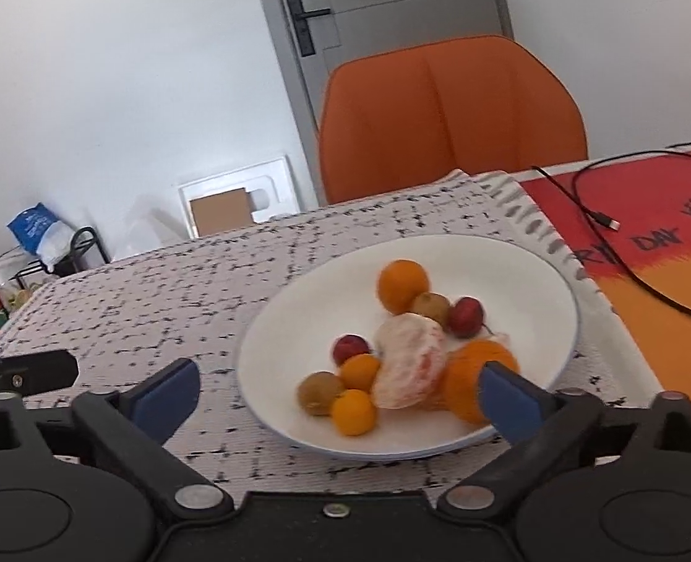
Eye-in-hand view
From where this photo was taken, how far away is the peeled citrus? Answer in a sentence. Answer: The range from the camera to the peeled citrus is 238 millimeters.
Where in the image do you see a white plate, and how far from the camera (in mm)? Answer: <273, 341>, 301 millimeters
